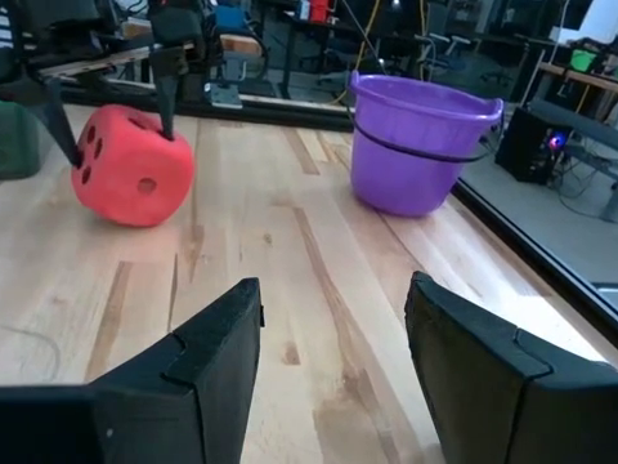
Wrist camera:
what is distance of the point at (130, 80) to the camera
roughly 71.8 centimeters
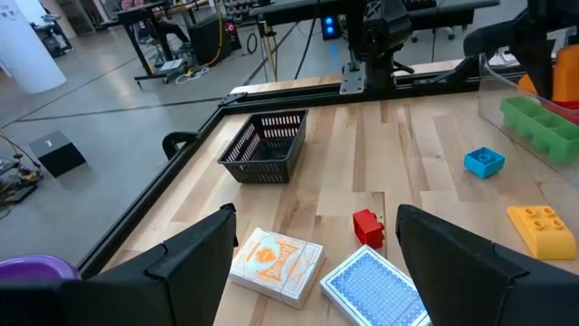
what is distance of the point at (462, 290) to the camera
roughly 7.2 centimeters
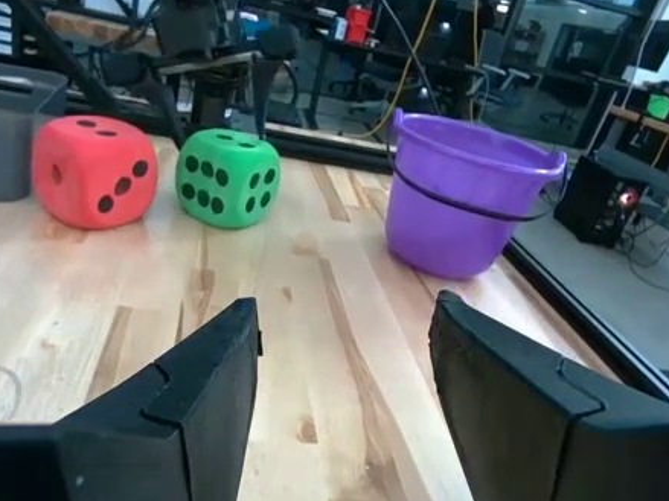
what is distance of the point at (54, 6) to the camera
roughly 149.9 centimeters
